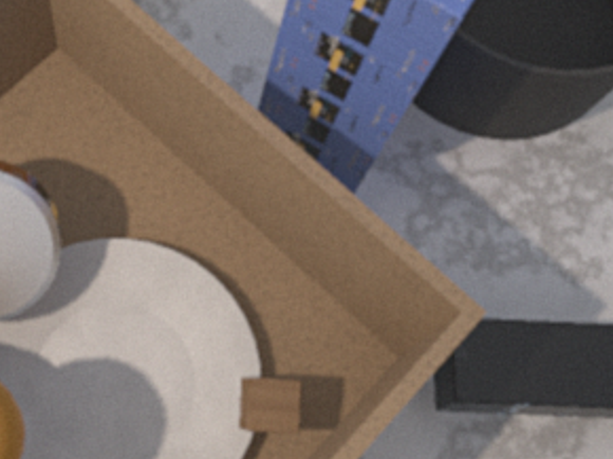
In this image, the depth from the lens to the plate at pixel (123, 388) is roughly 53.8 centimetres.
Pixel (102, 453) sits 52.6 centimetres from the camera.
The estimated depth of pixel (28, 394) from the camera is 52.7 centimetres.
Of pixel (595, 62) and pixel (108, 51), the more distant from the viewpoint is pixel (595, 62).
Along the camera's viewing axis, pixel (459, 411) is 56.9 centimetres out.
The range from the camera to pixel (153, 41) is 48.4 centimetres.
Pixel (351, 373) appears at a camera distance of 56.7 centimetres.
